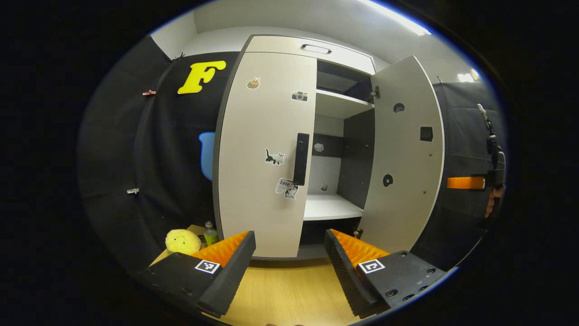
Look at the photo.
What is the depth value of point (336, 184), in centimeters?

~73.5 centimeters

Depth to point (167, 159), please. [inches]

~25.4 inches

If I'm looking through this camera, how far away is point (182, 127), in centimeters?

~64.9 centimeters

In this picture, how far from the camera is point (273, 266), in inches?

~19.4 inches

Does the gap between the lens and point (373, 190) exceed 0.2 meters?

yes

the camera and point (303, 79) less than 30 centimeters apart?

no

